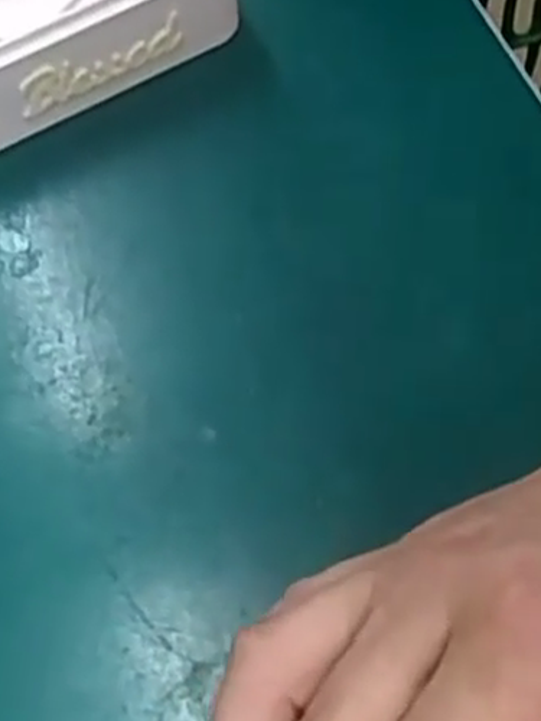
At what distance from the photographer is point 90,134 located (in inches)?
15.17

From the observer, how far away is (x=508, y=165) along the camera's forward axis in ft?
1.286

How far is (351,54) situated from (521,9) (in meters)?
0.180

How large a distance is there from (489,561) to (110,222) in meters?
0.211

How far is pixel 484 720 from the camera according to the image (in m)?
0.193

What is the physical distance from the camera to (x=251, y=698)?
231 mm

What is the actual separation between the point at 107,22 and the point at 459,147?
5.57 inches

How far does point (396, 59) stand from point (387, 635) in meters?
0.275

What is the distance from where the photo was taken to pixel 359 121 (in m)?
0.410

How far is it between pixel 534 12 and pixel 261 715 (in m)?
0.455

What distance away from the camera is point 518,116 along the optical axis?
0.396 metres

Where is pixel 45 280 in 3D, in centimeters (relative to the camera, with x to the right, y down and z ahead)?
(-7.9, -2.8, 35.9)

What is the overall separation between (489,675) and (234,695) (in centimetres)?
6.5

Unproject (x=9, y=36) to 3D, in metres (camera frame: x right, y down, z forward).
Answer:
(-0.090, -0.112, 0.353)

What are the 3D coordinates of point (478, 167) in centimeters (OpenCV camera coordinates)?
(8.0, -7.4, 39.5)

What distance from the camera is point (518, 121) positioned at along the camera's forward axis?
39.6 cm

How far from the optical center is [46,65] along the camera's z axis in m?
0.363

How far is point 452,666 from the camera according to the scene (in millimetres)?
200
